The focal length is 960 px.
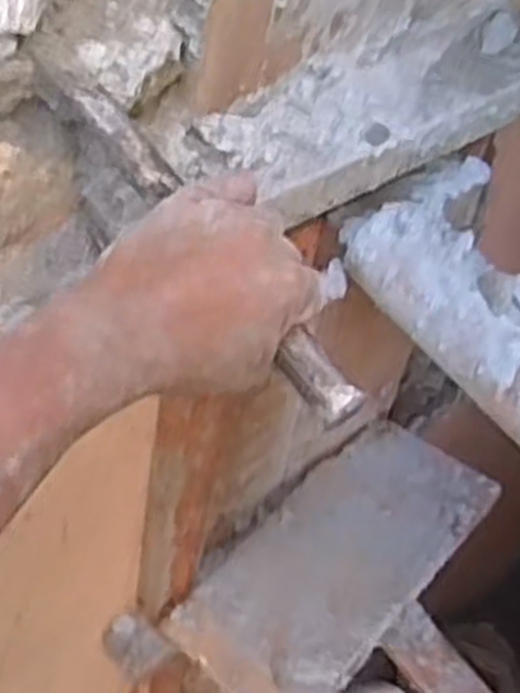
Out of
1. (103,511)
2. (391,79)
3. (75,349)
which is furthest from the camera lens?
(103,511)

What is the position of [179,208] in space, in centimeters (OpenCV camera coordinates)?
(-3.8, -6.5, 44.3)

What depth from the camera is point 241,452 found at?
1.026 meters

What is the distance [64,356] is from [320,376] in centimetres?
12.4

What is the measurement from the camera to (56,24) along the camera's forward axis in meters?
0.517

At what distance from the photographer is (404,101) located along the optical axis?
2.195 feet

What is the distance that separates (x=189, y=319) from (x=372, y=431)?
797mm

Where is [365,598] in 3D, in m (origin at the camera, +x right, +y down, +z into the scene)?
(0.108, 0.257, 1.030)

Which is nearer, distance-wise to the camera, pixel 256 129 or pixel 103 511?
pixel 256 129

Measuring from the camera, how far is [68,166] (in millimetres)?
588

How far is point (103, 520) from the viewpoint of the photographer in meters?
0.901

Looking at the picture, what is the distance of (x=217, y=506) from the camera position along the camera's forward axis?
108.1 cm

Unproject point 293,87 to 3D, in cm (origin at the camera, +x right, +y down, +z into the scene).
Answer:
(2.3, -17.4, 63.2)

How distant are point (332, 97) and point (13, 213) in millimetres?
230

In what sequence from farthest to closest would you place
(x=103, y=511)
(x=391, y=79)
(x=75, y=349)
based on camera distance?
(x=103, y=511) → (x=391, y=79) → (x=75, y=349)

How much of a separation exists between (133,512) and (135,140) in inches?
20.19

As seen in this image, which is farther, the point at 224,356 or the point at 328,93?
the point at 328,93

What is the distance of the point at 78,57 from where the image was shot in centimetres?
52.5

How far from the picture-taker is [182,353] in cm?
42.8

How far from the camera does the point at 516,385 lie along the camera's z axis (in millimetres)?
623

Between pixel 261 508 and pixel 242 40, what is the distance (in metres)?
0.693

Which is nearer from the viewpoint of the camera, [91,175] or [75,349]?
[75,349]

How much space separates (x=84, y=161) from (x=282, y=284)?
0.720 ft
